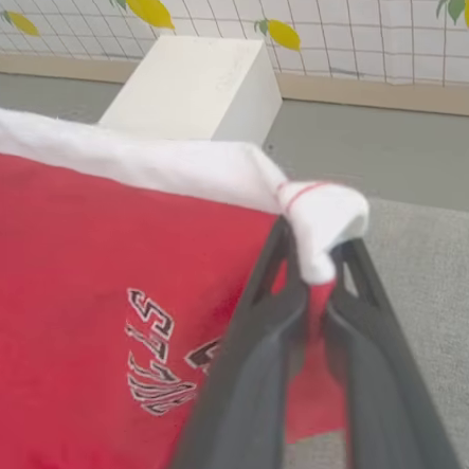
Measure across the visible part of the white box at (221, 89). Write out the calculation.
Actual size: about 27.4 cm
Edge pixels: (126, 81), (281, 95)
Size in pixels = sqrt((281 - 126)^2 + (95 - 81)^2) = 156 px
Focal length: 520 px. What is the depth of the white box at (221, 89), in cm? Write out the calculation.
Distance from the camera = focal length * actual size / size in pixels = 520 * 27.4 / 156 = 91.3 cm
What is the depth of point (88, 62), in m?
1.117
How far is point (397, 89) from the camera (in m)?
0.889
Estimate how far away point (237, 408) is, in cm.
6.5
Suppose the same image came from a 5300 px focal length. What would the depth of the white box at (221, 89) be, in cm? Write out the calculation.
Distance from the camera = focal length * actual size / size in pixels = 5300 * 27.4 / 156 = 930.9 cm
